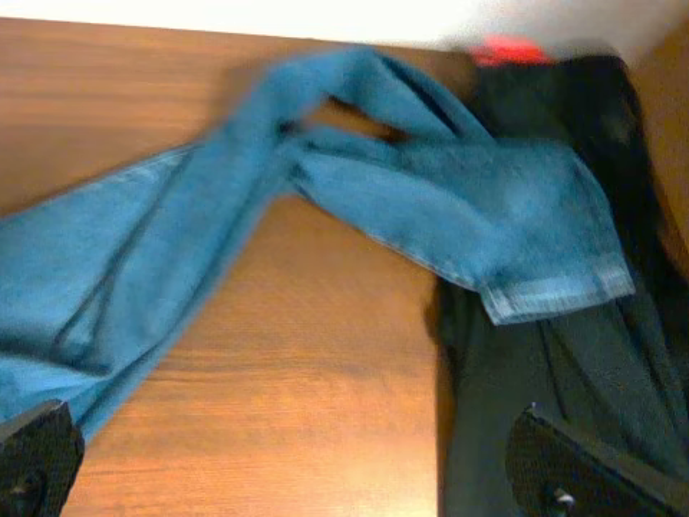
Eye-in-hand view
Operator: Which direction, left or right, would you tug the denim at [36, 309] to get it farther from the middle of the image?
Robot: Left
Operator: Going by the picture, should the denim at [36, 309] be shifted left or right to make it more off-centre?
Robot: Left
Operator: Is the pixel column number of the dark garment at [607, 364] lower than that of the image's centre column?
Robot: No
